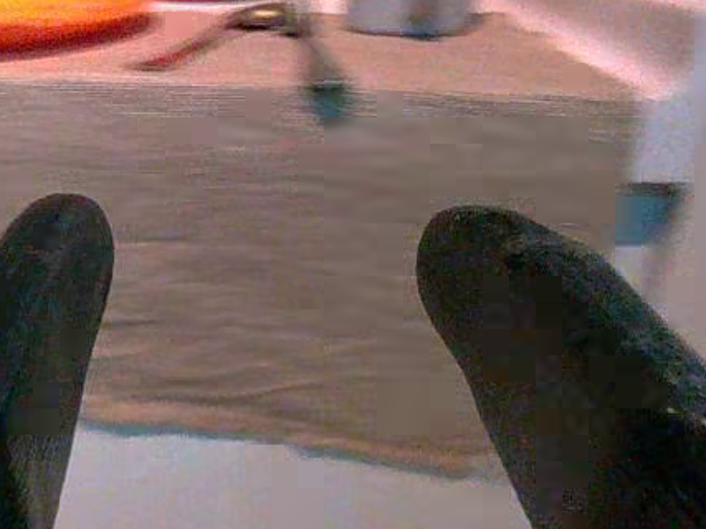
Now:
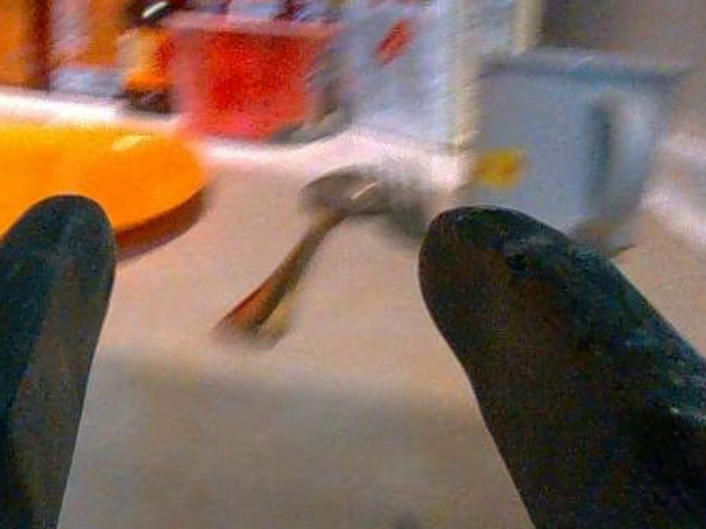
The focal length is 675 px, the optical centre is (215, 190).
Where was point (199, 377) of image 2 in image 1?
[117, 91]
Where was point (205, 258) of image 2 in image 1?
[137, 47]
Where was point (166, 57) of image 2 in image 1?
out of view
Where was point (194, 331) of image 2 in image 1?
[115, 69]
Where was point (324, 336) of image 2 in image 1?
[198, 68]
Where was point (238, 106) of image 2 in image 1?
out of view
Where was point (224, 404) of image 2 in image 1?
[133, 106]
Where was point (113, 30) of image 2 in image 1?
out of view
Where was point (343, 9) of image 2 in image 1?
out of view
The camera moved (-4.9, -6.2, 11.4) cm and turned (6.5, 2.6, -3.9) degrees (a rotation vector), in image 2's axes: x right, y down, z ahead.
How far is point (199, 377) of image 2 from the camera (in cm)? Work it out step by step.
Same point in image 1: (117, 91)
Lens distortion: small
Without the rotation = (117, 91) rotated by (-6.5, -2.6, 3.9) degrees = (91, 160)
Disparity in y = 160 - 377 = -217 px
Pixels from centre = 160 - 190 = -30 px
Depth = (focal length * move down - pixels from centre * move ahead) / disparity = (675 * (-6.2) - (-30) * 11.4) / (-217) = (-4185 - (-342)) / (-217) = -3843 / (-217) = 17.7 cm
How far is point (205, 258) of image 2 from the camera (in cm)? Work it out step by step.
Same point in image 1: (137, 47)
Lens distortion: small
Without the rotation = (137, 47) rotated by (-6.5, -2.6, 3.9) degrees = (115, 119)
Disparity in y = 119 - 258 = -139 px
Pixels from centre = 119 - 190 = -71 px
Depth = (focal length * move down - pixels from centre * move ahead) / disparity = (675 * (-6.2) - (-71) * 11.4) / (-139) = (-4185 - (-809.4)) / (-139) = -3375.6 / (-139) = 24.3 cm
